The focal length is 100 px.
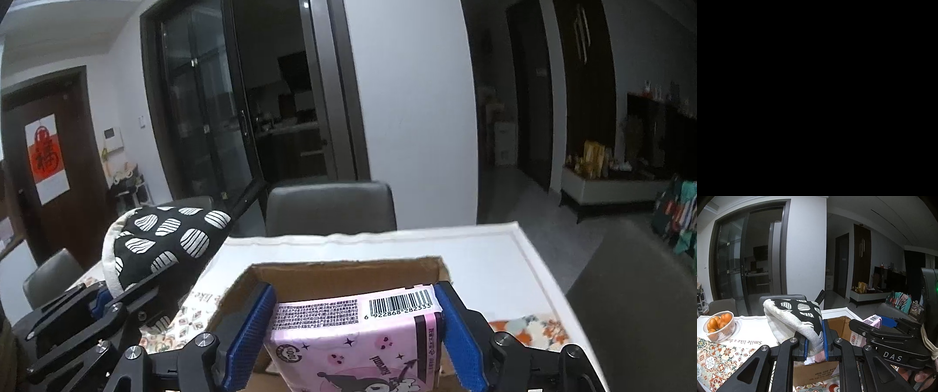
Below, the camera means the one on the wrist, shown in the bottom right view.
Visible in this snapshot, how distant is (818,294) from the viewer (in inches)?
59.89

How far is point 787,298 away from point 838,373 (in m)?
0.556

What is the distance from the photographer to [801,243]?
47.55 inches

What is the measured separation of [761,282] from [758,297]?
0.599 m

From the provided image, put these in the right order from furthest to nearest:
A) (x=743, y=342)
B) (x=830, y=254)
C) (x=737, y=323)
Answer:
1. (x=830, y=254)
2. (x=737, y=323)
3. (x=743, y=342)

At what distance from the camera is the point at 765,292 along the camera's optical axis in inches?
114.79

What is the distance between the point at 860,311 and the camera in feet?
7.002

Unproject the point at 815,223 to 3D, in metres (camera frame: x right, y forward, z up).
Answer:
(-0.033, 1.148, 1.066)

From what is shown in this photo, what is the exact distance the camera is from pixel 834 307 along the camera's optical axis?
236.9cm

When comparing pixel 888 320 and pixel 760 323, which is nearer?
pixel 888 320

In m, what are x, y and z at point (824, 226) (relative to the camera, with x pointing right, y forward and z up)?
(0.107, 1.202, 1.037)

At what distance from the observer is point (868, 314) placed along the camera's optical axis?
6.623 feet

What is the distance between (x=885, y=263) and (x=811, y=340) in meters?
3.656

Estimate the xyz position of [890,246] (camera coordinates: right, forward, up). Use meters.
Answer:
(2.759, 2.487, 1.843)

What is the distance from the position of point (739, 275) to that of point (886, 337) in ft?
10.936

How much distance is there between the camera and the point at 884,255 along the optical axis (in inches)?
99.84

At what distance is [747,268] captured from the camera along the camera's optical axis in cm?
282.5

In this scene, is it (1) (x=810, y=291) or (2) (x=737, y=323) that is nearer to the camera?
(2) (x=737, y=323)

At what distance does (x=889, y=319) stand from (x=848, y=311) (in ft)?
1.791

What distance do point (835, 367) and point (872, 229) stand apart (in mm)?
3396

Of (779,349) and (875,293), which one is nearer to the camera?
(779,349)

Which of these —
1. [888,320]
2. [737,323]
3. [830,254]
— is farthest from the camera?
[830,254]

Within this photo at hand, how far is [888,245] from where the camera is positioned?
2460 mm
